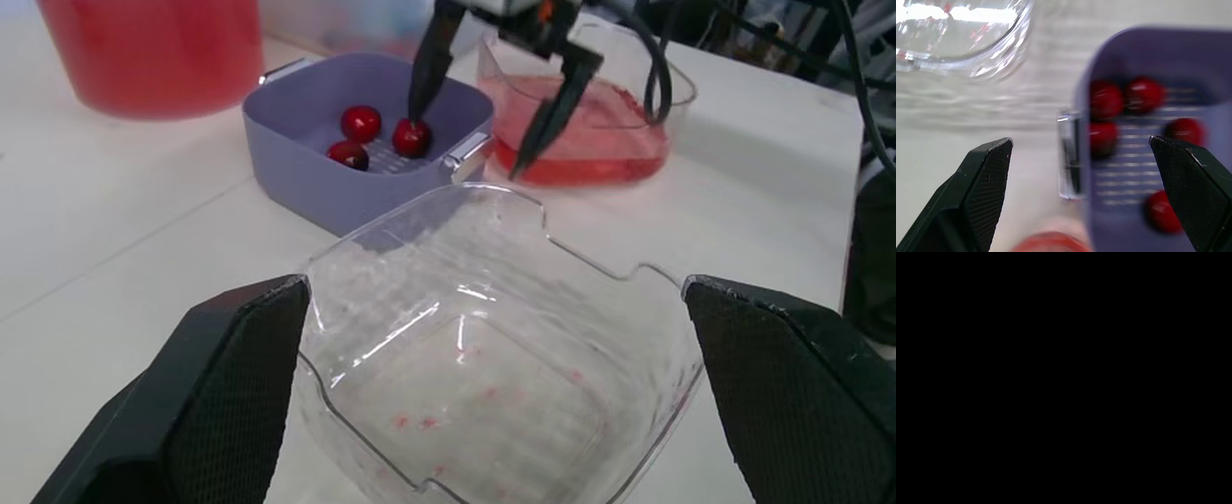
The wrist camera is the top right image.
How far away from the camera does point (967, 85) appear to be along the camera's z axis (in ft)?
0.506

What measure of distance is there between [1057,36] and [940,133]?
115mm

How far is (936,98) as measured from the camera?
0.152 metres

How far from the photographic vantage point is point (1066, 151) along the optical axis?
3.87 inches

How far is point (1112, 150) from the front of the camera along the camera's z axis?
0.157 meters

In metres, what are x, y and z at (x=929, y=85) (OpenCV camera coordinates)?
(-0.100, -0.031, 0.151)

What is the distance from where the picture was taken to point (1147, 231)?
0.158 metres

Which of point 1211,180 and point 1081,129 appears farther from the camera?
point 1081,129

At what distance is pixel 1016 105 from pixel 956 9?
84 millimetres

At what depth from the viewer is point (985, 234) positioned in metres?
0.067

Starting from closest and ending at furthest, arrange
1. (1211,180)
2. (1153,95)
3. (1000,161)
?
(1211,180) → (1000,161) → (1153,95)

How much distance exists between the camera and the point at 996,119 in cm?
15.6

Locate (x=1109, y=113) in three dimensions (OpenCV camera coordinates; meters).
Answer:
(0.033, -0.009, 0.149)

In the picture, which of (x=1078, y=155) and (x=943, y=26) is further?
(x=943, y=26)

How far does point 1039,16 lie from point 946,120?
107 mm

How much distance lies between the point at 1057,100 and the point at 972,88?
65mm

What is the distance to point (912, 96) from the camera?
0.494 feet

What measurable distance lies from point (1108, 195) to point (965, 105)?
0.129 m

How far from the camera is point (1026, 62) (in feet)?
0.517

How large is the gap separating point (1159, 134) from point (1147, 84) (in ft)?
0.154

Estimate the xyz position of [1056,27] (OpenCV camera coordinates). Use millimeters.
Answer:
(-7, -77, 160)

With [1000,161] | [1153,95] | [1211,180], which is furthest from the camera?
[1153,95]

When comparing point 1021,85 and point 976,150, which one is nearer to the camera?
point 976,150
